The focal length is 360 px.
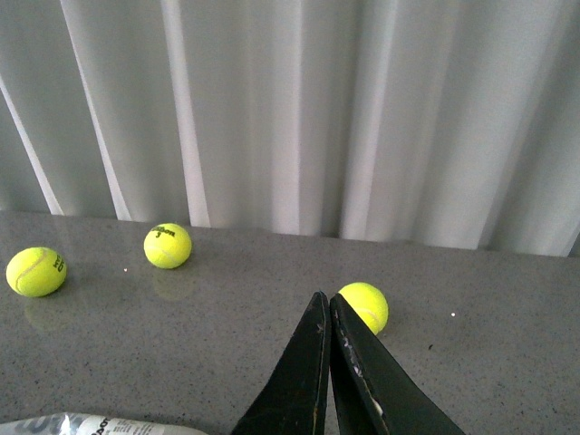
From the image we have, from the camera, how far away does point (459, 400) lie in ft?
1.253

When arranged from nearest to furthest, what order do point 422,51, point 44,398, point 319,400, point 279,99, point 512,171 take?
1. point 319,400
2. point 44,398
3. point 422,51
4. point 279,99
5. point 512,171

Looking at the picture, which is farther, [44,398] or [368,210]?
[368,210]

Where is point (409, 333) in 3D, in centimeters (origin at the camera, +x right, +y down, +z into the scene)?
(15.2, 14.4, 46.1)

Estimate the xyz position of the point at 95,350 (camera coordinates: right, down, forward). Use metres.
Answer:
(-0.233, 0.154, 0.428)

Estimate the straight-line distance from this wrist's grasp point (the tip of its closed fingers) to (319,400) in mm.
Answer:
37

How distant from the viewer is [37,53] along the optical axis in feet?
1.788

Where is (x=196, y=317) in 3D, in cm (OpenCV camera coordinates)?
(-12.5, 12.7, 47.9)

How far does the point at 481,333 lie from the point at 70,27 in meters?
0.684

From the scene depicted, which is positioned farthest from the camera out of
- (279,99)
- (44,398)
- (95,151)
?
(95,151)

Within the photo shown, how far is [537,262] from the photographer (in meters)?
0.604

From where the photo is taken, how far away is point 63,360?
415mm

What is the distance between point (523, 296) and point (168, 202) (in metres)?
0.625

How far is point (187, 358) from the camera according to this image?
0.421m

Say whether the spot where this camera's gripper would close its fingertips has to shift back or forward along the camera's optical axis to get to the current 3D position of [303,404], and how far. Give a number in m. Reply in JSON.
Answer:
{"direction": "back", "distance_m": 0.038}

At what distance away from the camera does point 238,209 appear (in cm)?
68.0

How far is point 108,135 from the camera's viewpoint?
578 millimetres

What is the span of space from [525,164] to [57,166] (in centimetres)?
80.7

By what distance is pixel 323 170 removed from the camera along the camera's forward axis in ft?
1.971

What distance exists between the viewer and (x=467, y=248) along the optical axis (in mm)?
640

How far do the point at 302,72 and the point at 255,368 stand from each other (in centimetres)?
38.6

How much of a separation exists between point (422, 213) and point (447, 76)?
234 mm

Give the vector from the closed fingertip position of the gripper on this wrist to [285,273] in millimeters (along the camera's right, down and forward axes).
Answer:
(-16, 58, 465)

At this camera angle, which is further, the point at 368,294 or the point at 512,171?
the point at 512,171

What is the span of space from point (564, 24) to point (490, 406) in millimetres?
480

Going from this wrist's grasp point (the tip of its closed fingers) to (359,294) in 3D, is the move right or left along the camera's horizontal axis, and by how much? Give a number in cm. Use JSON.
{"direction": "right", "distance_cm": 7.5}

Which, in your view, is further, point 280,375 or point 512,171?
point 512,171
